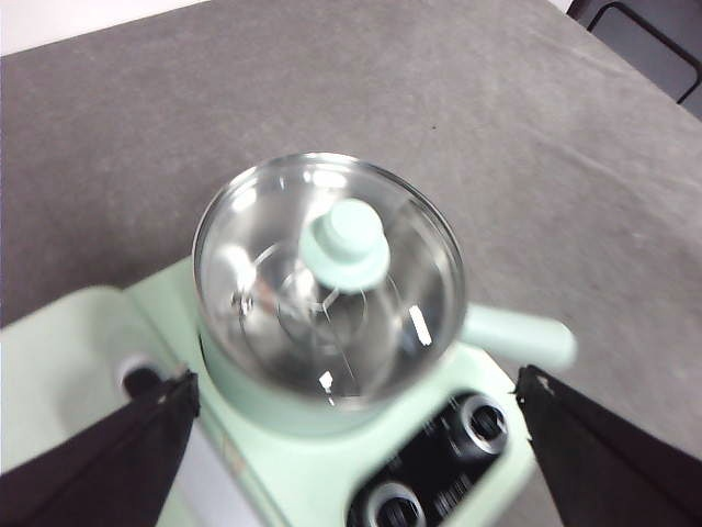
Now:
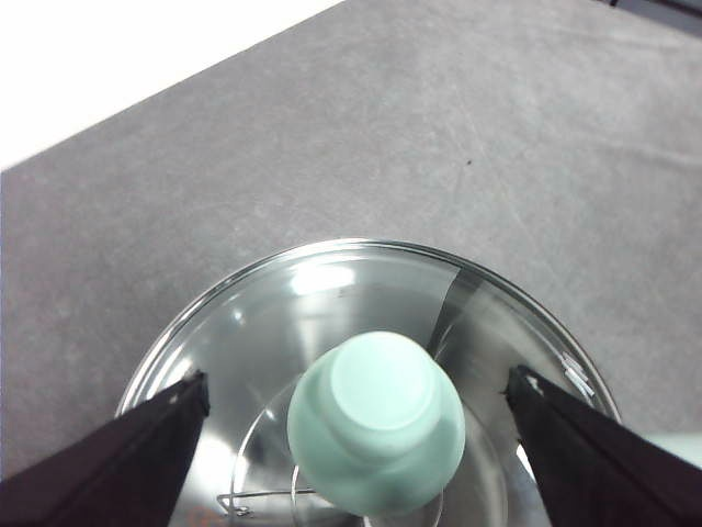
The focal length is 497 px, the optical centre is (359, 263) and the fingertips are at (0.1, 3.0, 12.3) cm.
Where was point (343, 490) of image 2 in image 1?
[323, 272]
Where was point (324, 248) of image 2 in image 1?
[330, 158]
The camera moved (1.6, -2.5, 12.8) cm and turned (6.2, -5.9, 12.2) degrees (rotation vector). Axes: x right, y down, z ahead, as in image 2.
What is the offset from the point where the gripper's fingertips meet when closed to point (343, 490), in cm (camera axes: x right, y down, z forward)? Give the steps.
Match in image 1: (323, 272)
Lens distortion: small
With the camera's turn undone = (323, 272) rotated by (-6.2, 5.9, -12.2) degrees = (382, 328)
Disparity in y = 328 - 490 = -162 px
Pixels from centre = 328 - 263 = 65 px
Depth = (focal length * move down - pixels from centre * move ahead) / disparity = (497 * (-2.5) - 65 * 12.8) / (-162) = (-1242.5 - 832) / (-162) = -2074.5 / (-162) = 12.8 cm
Right of the camera = (x - centre x) * depth / focal length = (343 - 359) * 12.8 / 497 = -0.4 cm
Down from the camera = (y - centre y) * depth / focal length = (490 - 263) * 12.8 / 497 = 5.8 cm
Offset = (right, down, depth) - fingertips = (-0.4, 5.8, 12.8) - (0.1, 3.0, 12.3) = (-0.5, 2.8, 0.5) cm
If I closed now, would that point be between the fingertips? no
